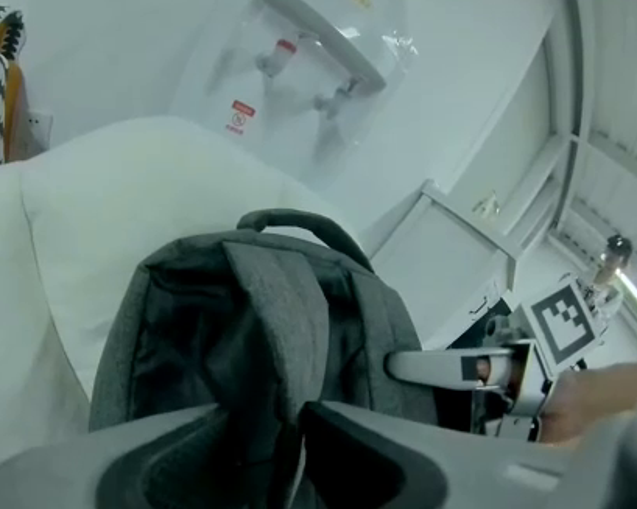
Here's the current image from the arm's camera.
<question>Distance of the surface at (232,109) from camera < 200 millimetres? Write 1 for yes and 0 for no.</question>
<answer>0</answer>
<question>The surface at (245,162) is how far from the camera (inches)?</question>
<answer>9.5 inches</answer>
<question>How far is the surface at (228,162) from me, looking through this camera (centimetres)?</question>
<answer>22.5 centimetres</answer>
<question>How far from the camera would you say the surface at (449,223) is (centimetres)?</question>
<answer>101.2 centimetres</answer>
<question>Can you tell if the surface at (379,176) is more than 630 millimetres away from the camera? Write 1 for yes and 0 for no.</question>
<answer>1</answer>
